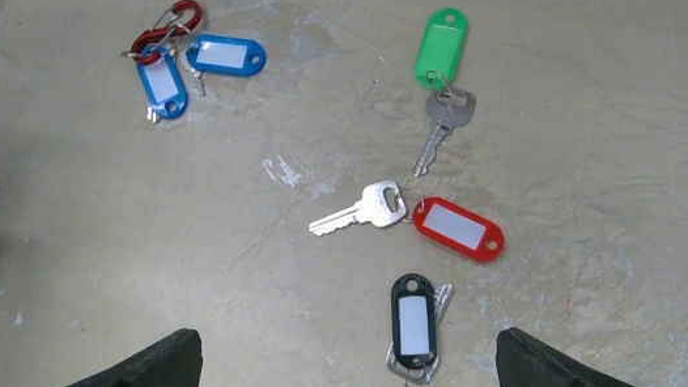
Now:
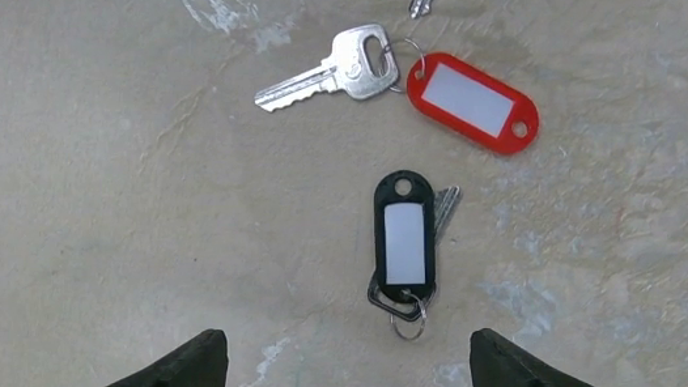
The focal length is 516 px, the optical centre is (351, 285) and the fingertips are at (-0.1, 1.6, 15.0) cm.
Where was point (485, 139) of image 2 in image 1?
[468, 251]
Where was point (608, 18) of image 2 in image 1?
[544, 175]
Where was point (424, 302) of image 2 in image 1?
[429, 368]
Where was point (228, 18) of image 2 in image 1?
[294, 178]
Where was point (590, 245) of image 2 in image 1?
[549, 325]
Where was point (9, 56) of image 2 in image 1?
[146, 202]
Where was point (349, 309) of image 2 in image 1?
[373, 375]
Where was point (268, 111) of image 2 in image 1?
[318, 236]
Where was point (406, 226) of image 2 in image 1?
[414, 312]
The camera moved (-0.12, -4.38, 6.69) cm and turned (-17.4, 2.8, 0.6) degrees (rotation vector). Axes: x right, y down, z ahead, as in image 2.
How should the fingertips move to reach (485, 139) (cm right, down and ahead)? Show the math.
Same point in image 1: (468, 251)
Lens distortion: small
Corrected for the turn = (468, 251) rotated by (17.4, -2.8, -0.6) degrees = (448, 85)
Shift in y = 85 - 139 = -54 px
Pixels from centre = 85 - 285 = -200 px
Depth = (focal length * move down - pixels from centre * move ahead) / shift = (516 * (-4.38) - (-200) * 6.69) / (-54) = (-2260.08 - (-1338)) / (-54) = -922.08 / (-54) = 17.1 cm
Right of the camera = (x - centre x) * depth / focal length = (485 - 351) * 17.1 / 516 = 4.4 cm
Down from the camera = (y - centre y) * depth / focal length = (139 - 285) * 17.1 / 516 = -4.8 cm
Offset = (right, down, depth) - fingertips = (4.4, -4.8, 17.1) - (-0.1, 1.6, 15.0) = (4.5, -6.4, 2.1) cm
Between the fingers? no
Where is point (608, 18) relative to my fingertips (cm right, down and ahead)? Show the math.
Same point in image 1: (544, 175)
Lens distortion: small
Corrected for the turn = (544, 175) rotated by (17.4, -2.8, -0.6) degrees = (535, -4)
Shift in x = 535 - 608 = -73 px
Pixels from centre = 535 - 351 = 184 px
Depth = (focal length * move right - pixels from centre * move ahead) / shift = (516 * (-0.12) - 184 * 6.69) / (-73) = (-61.92 - 1230.96) / (-73) = -1292.88 / (-73) = 17.7 cm
Right of the camera ≈ 9.0 cm
Down from the camera ≈ -9.3 cm
Offset = (right, down, depth) - fingertips = (9.0, -9.3, 17.7) - (-0.1, 1.6, 15.0) = (9.1, -10.9, 2.7) cm
Between the fingers? no
